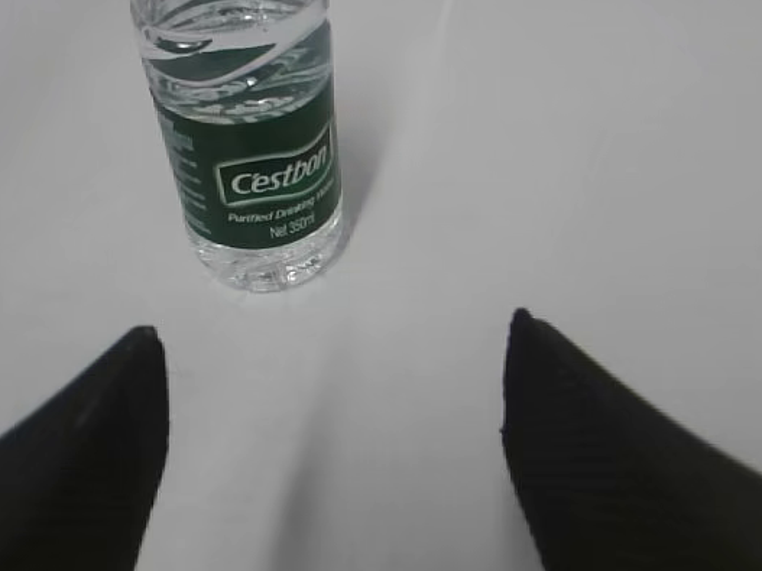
Query: Align with the green label: left or right?
Result: left
Query: how far do the fingers have to go forward to get to the green label
Report lengths in inches. Just the number.
Result: 4.5
